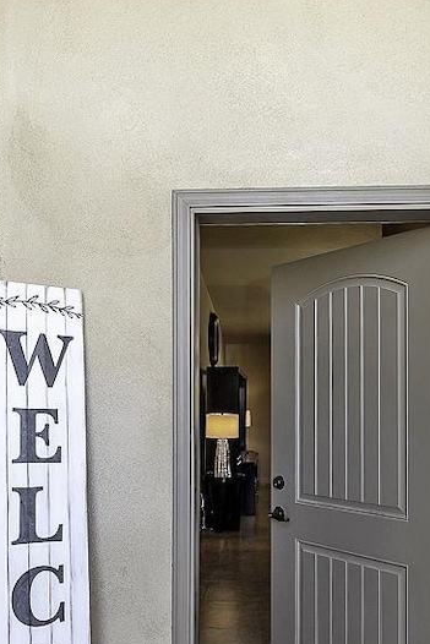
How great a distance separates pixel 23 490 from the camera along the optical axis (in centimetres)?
203

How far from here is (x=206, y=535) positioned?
874 cm

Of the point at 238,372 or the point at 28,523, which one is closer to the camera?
the point at 28,523

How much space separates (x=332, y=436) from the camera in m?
2.99

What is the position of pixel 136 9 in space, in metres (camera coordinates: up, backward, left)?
(1.01, -2.53, 0.25)

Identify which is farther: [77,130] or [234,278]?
[234,278]

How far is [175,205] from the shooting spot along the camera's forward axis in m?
2.44

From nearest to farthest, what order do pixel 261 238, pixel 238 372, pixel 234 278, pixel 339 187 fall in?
pixel 339 187
pixel 261 238
pixel 234 278
pixel 238 372

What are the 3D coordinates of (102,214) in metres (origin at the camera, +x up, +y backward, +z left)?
(0.34, -2.46, 0.36)

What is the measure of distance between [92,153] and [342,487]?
1.58 metres

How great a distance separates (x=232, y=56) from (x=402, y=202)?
72cm

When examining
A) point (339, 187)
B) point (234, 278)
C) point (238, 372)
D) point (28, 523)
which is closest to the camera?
point (28, 523)

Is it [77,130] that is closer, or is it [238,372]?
[77,130]

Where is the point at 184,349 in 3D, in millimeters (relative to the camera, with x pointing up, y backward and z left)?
(-93, -2401, 98)

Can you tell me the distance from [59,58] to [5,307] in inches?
36.6

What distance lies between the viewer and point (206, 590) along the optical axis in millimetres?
5787

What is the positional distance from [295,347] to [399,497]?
86 centimetres

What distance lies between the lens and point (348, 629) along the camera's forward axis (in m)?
2.82

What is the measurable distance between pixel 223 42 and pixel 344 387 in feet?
4.42

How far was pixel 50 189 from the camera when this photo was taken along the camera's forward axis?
8.18 ft

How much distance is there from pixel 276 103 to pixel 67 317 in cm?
96

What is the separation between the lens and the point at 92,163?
2.49 m

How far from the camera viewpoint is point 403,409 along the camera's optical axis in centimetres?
267
